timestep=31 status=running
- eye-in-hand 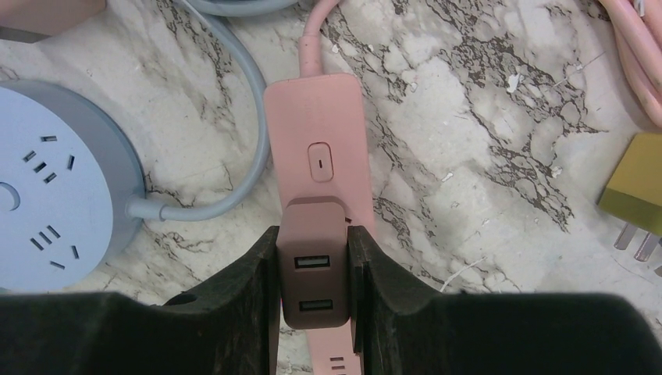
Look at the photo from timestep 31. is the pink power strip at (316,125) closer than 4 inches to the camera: no
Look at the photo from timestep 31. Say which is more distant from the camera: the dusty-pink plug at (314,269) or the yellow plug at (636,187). yellow plug
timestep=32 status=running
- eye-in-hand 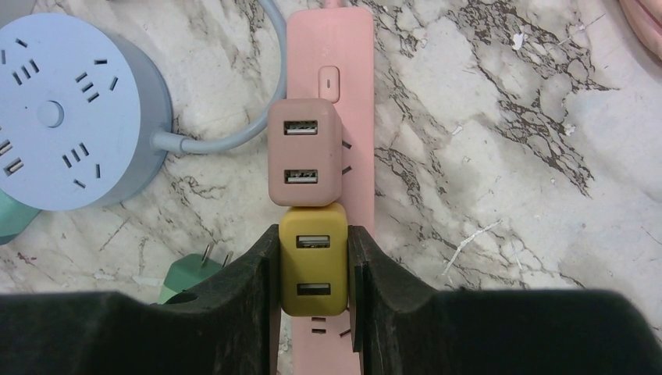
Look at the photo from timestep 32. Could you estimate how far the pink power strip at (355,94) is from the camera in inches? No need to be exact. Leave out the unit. 7
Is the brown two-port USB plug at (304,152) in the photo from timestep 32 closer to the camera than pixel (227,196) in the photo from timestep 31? yes
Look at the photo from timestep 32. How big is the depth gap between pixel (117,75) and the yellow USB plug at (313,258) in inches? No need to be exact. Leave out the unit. 2
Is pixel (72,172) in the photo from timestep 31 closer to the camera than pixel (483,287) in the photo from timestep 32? yes
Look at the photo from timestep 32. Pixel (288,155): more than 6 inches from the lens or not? no
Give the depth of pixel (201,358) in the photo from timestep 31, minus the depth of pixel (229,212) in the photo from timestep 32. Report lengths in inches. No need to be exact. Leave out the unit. -6
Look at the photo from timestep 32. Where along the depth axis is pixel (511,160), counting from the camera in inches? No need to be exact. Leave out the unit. 7
